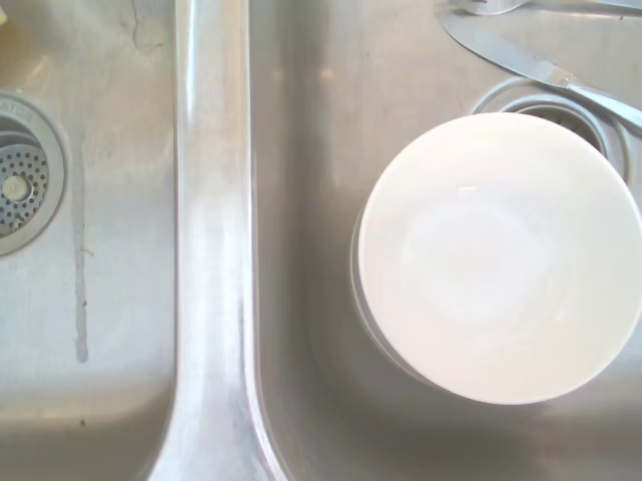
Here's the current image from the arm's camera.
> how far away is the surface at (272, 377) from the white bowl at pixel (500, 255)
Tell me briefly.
168 mm
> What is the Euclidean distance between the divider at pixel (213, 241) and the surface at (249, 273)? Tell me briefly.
Estimated: 18 mm.
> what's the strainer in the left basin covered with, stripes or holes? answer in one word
holes
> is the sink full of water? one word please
no
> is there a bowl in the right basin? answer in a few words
yes, a white one
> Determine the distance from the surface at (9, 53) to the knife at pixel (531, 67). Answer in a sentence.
The distance is about 373 mm.
